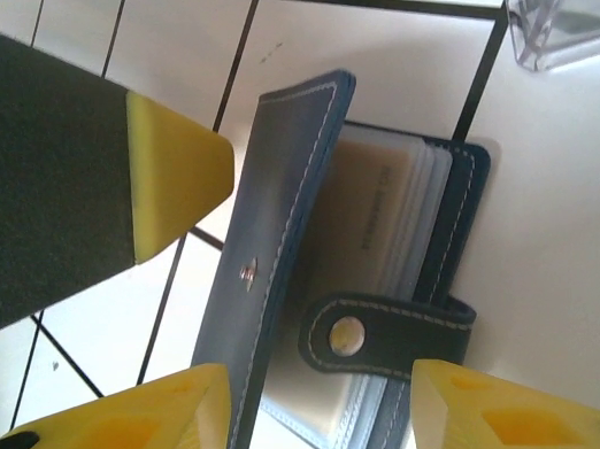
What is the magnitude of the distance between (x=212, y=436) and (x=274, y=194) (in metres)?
0.053

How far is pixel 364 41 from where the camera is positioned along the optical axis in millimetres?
149

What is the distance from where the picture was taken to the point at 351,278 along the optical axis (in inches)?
4.72

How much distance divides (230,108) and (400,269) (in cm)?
10.3

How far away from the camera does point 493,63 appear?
0.123 meters

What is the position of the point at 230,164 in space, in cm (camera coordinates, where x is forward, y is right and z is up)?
(12.5, -1.9, 1.6)

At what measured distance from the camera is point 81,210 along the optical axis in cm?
8.6

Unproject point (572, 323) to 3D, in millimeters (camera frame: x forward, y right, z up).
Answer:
(109, 67, -24)

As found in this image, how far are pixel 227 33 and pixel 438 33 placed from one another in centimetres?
9.3

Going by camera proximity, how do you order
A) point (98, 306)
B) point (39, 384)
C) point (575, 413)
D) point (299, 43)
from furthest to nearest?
1. point (39, 384)
2. point (98, 306)
3. point (299, 43)
4. point (575, 413)

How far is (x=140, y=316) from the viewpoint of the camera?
211 mm

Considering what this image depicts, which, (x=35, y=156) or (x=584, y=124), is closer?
(x=35, y=156)

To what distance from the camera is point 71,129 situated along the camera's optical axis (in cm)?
8.3

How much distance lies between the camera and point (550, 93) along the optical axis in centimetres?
11.4

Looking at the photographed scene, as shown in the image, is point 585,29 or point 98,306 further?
point 98,306

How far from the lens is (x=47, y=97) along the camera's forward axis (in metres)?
0.080

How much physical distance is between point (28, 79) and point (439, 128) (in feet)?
0.338
